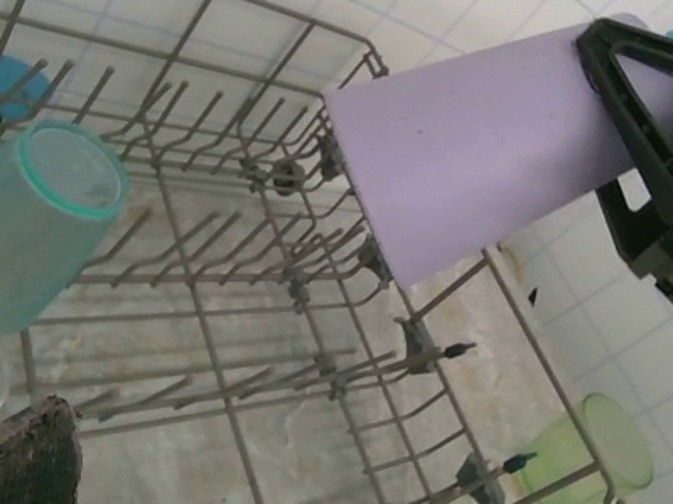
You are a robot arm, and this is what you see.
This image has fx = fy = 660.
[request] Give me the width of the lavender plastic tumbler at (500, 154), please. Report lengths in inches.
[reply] 4
